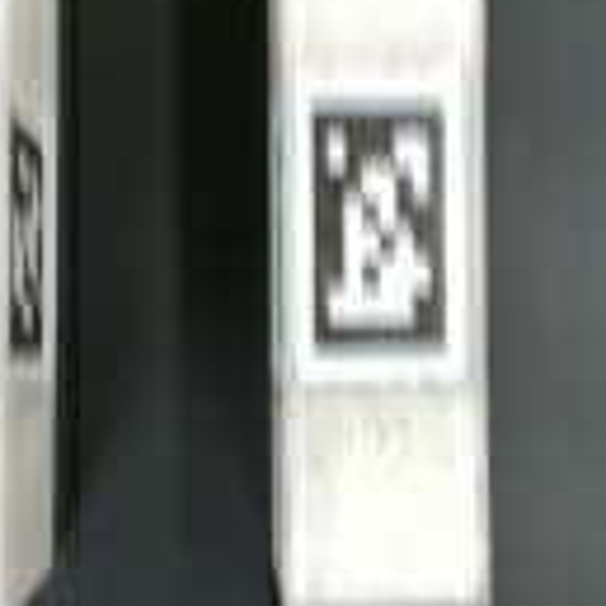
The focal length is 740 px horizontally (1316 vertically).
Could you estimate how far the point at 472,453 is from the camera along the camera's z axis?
107 mm

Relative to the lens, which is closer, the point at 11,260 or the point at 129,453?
the point at 11,260

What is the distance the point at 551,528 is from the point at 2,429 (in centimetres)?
9.7

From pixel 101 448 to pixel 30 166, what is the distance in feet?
0.103

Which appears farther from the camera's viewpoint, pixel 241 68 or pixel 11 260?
pixel 241 68

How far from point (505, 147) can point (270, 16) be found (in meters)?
0.046

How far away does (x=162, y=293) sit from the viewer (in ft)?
0.438

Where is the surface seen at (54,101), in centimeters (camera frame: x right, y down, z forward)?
(-4.4, -2.0, 13.0)

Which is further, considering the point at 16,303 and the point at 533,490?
the point at 533,490

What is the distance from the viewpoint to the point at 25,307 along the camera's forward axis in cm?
11.4

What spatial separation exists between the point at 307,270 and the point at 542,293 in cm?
5.6

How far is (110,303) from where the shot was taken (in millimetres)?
132

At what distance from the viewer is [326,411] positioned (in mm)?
105

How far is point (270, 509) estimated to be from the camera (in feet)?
0.440

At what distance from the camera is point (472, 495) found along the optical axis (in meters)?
0.106

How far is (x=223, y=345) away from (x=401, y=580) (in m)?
0.045

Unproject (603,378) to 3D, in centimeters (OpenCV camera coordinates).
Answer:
(5.6, 0.8, 14.1)

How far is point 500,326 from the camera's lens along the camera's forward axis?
140 millimetres

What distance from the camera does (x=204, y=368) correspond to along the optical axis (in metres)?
0.134

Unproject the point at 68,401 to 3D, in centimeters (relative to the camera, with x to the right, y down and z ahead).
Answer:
(-4.2, 1.0, 13.1)

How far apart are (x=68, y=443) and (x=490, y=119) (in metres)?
0.084
